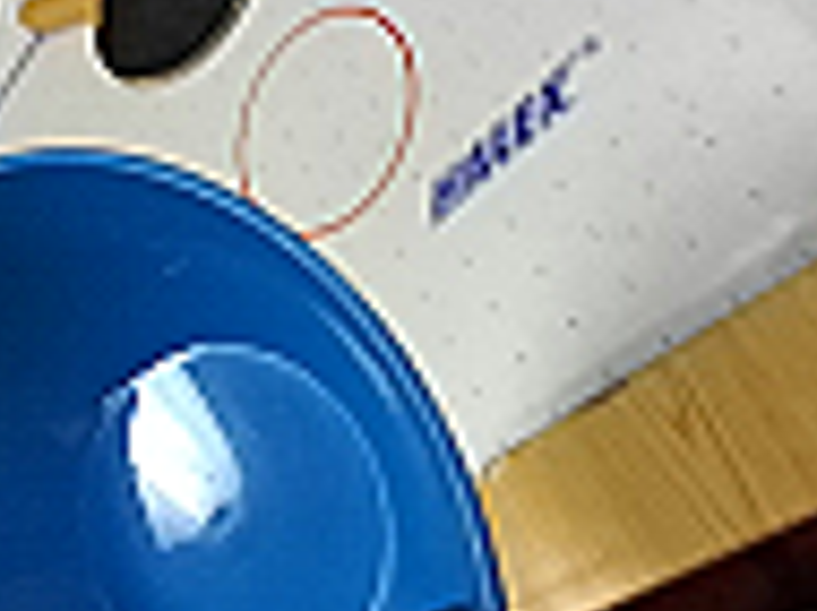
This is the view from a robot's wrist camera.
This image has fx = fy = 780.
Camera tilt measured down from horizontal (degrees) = 52 degrees
